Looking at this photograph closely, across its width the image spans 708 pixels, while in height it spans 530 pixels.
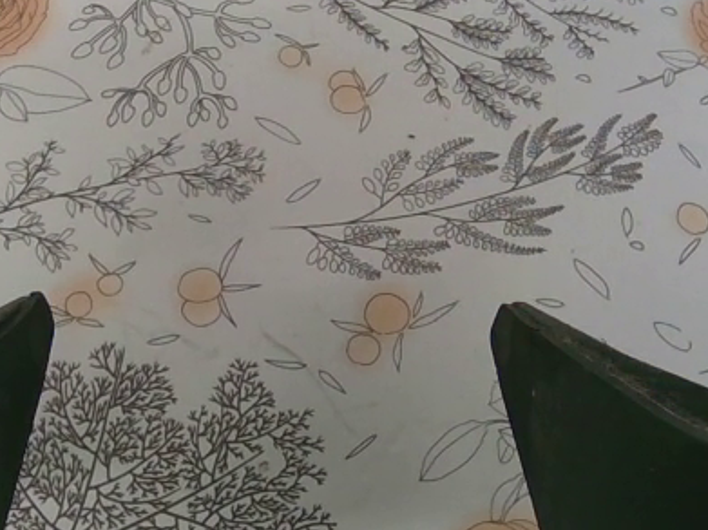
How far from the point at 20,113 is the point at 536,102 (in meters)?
0.143

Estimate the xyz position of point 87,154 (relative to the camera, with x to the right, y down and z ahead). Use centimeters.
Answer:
(-7.1, -2.9, 18.2)

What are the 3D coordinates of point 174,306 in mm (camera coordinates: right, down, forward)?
(-45, 10, 176)

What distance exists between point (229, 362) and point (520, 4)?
135mm

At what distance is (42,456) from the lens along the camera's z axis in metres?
0.163

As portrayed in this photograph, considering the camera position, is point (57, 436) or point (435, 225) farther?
point (435, 225)

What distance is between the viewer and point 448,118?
0.657ft

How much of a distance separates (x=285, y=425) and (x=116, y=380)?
0.139 ft

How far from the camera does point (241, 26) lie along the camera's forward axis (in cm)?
19.7

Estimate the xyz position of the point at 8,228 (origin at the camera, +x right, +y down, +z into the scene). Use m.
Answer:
(-0.089, -0.009, 0.174)

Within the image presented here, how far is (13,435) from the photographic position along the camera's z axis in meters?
0.128

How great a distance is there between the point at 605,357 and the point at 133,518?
11.1cm

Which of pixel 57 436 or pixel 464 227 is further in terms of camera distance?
pixel 464 227

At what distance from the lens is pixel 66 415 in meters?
0.166

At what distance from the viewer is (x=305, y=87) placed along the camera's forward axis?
196 millimetres

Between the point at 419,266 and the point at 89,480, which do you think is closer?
the point at 89,480

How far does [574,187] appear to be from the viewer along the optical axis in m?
0.201

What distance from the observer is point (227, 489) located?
6.61 inches

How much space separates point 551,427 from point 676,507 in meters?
0.037

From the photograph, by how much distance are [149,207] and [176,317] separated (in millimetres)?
30

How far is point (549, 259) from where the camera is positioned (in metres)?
0.195
